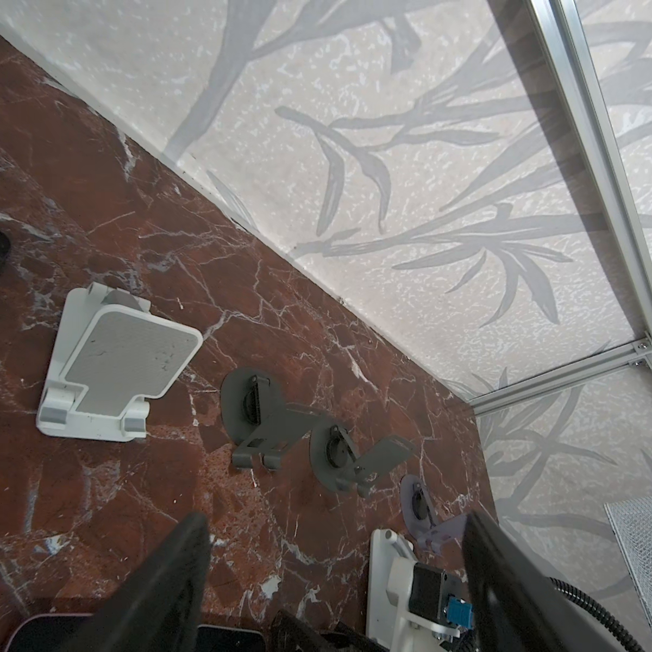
the white stand located at 123,351 ahead of fingertips along the tool axis = 13.9 centimeters
the white stand located at 123,351 side relative to gripper (left/right) = left
